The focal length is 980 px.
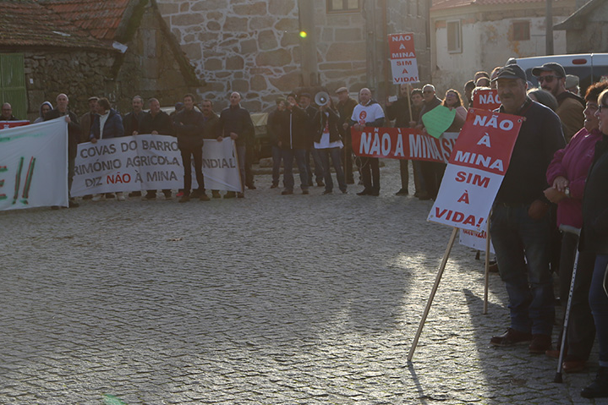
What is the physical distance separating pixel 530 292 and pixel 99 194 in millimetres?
13123

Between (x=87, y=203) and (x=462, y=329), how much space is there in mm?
12028

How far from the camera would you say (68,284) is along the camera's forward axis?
10225mm

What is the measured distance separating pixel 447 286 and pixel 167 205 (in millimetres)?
9204

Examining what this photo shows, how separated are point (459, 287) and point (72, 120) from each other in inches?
408

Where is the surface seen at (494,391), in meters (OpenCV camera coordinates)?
(1.19, 1.18, 6.33)

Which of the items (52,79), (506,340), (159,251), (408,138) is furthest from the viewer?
(52,79)

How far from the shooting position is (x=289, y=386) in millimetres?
6396

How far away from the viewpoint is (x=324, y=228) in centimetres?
1394

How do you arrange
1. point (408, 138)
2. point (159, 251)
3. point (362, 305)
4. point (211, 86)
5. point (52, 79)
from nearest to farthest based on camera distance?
point (362, 305)
point (159, 251)
point (408, 138)
point (52, 79)
point (211, 86)

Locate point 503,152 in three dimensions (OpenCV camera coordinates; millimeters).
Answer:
(1405, -355, 7051)

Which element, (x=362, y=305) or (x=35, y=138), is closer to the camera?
(x=362, y=305)

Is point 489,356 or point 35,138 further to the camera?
point 35,138

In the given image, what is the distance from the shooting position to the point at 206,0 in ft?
107

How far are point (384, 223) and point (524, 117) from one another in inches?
289

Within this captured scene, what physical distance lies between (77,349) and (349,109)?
13.2 meters

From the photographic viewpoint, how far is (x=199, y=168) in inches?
735

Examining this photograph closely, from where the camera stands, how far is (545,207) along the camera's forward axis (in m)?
7.15

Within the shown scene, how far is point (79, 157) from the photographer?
61.2ft

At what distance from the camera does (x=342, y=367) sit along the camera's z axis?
270 inches

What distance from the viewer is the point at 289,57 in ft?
105

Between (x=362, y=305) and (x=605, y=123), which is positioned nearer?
(x=605, y=123)

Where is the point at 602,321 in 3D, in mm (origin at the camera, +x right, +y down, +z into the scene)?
(1832, 729, 6247)
